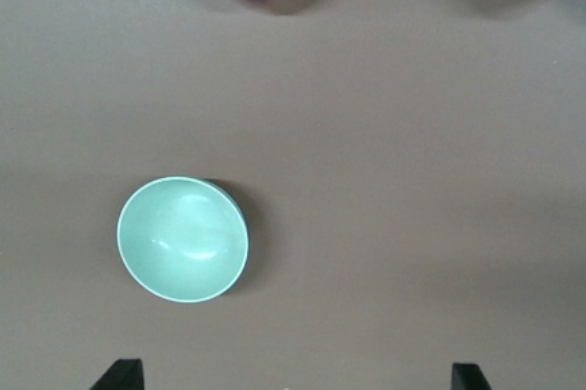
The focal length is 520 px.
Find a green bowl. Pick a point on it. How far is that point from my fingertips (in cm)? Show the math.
Where the fingertips would meet: at (302, 374), depth ≈ 16.4 cm
Green bowl: at (181, 228), depth ≈ 57.7 cm
Ahead = object depth − fingertip depth = 57.7 − 16.4 = 41.3 cm
Right of the fingertips ≈ -16.1 cm
Down from the fingertips ≈ -1.1 cm
Distance = √(ahead² + right² + down²) = √(41.3² + (-16.1)² + (-1.1)²) = 44.3 cm
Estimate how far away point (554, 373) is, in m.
0.60
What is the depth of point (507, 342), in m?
0.59
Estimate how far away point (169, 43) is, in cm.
53.8
